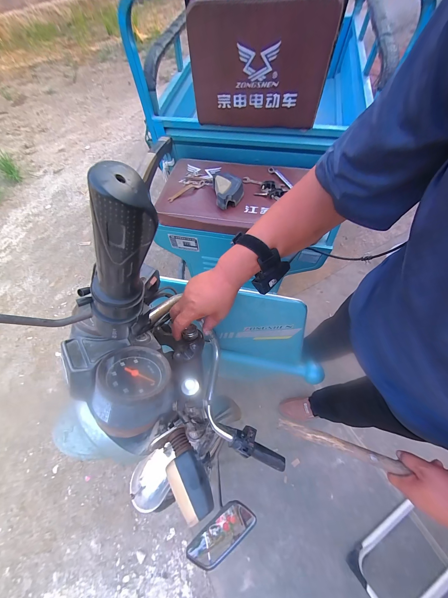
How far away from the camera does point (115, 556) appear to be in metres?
0.83

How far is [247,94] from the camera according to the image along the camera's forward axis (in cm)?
69.5

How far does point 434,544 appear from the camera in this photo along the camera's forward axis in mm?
781

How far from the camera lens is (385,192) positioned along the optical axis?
251mm

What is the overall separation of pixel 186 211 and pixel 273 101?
1.400ft

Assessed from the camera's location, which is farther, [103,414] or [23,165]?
[23,165]

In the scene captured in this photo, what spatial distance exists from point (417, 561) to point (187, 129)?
5.983 feet

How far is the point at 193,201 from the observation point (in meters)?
0.80

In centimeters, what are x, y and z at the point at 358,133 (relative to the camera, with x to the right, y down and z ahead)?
(14.3, -17.5, 24.0)

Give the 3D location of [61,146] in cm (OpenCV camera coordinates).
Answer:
(-150.1, -139.5, 200.3)

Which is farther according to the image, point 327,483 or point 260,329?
point 327,483

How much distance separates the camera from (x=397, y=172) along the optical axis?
0.22 meters

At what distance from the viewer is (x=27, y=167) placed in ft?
6.25

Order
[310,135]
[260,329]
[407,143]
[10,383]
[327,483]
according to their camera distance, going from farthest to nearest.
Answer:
[10,383], [327,483], [310,135], [260,329], [407,143]

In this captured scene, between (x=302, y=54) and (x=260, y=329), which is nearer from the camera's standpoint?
(x=260, y=329)

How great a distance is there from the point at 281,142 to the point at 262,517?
4.806 feet

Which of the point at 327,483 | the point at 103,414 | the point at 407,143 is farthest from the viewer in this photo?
the point at 327,483

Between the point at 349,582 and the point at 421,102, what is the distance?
4.579 feet

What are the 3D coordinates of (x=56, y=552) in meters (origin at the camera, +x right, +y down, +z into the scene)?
(-0.677, 1.024, 0.831)

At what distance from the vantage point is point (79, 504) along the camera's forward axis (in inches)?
35.66

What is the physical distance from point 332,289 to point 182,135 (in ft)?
3.62

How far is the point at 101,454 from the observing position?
1.076 feet

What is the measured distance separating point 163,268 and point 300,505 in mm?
1380
